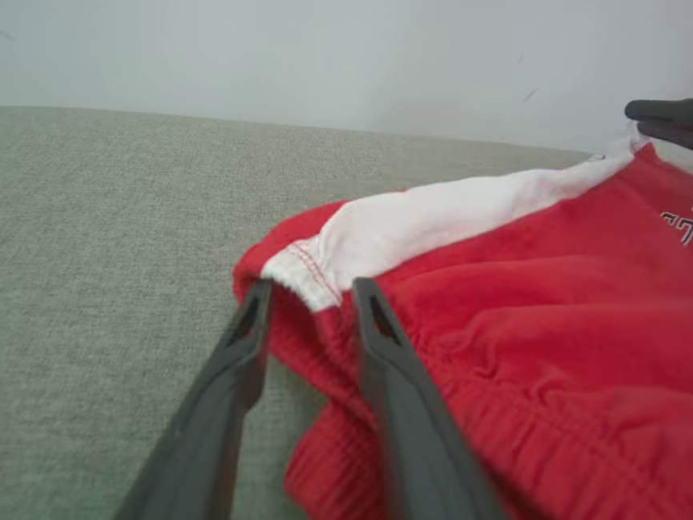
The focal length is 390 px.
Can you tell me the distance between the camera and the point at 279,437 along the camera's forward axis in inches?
3.78

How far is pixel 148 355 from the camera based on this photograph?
10.3cm

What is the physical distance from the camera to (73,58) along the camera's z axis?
0.318m

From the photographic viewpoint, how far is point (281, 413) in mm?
101

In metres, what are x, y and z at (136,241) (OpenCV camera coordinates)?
(-0.077, -0.007, 0.135)

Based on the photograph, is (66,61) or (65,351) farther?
(66,61)

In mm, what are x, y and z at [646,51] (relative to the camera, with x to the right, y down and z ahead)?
(317, -221, 423)

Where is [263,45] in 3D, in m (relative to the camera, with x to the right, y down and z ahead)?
(-0.077, -0.197, 0.345)

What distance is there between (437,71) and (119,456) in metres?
0.414

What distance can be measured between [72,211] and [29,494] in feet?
0.345

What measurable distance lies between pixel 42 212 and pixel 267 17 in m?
0.280

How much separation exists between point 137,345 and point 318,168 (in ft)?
0.418

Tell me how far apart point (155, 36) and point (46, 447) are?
0.356m

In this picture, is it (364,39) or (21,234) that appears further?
(364,39)

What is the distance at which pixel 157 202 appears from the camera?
0.155m

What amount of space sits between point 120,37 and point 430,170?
11.90 inches

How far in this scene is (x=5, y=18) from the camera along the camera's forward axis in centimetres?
28.7

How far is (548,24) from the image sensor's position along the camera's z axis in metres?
0.386

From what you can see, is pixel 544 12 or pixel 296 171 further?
pixel 544 12

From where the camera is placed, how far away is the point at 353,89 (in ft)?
1.274

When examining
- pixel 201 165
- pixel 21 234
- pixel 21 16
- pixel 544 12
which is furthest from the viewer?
pixel 544 12

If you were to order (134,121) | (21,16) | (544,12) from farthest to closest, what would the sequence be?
(544,12) → (21,16) → (134,121)

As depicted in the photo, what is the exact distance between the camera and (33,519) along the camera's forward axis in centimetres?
7.2
